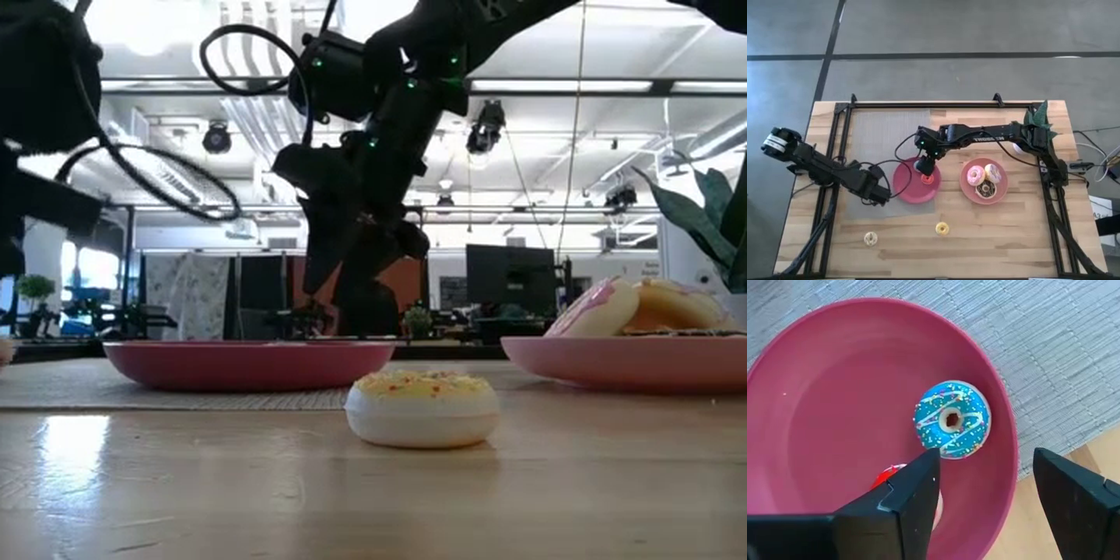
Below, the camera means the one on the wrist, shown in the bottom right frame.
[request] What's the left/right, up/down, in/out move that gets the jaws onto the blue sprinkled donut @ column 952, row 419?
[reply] 2.1 cm to the left, then 0.1 cm up, then 5.1 cm forward
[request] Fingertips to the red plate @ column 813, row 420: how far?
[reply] Roughly 14.9 cm
